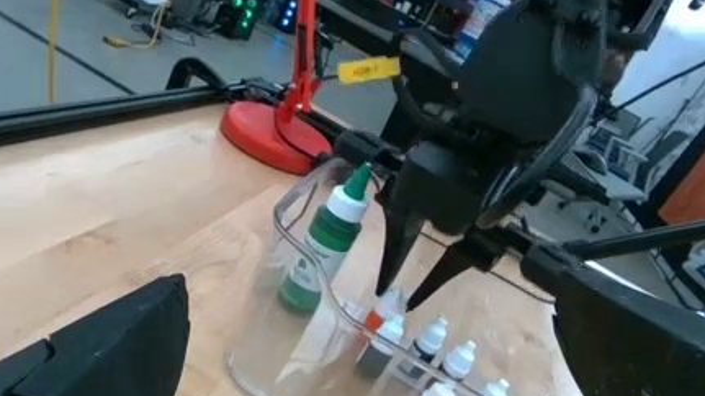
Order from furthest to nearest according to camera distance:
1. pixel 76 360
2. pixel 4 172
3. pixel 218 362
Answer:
pixel 4 172 > pixel 218 362 > pixel 76 360

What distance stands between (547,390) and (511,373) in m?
0.04

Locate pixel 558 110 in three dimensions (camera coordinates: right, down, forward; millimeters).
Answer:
(98, -42, 258)

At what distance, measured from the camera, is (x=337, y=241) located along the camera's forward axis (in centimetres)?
35.7

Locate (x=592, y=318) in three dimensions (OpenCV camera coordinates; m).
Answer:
(0.042, 0.021, 0.095)

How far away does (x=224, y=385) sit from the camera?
29.8 centimetres

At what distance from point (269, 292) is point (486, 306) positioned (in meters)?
0.25

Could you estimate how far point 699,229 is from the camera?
669 millimetres

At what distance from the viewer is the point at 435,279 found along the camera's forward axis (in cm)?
37.2

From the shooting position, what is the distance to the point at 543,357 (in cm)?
50.7

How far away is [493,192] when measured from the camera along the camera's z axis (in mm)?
294

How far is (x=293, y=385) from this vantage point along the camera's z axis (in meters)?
0.32

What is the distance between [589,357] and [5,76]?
272.3cm

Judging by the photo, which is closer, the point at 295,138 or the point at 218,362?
the point at 218,362

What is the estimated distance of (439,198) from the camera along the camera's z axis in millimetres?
301

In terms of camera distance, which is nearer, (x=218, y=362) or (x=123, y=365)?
(x=123, y=365)

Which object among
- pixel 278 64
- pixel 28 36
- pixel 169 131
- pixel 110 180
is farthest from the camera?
pixel 278 64

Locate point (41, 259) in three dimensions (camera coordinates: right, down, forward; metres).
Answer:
(-0.191, 0.038, 0.312)

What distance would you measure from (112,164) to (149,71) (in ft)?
9.64

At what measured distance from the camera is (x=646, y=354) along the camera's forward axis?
0.08 metres

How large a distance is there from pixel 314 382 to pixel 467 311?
8.81 inches

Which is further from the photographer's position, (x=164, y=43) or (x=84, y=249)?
(x=164, y=43)

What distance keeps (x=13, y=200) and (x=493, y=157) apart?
0.31 metres
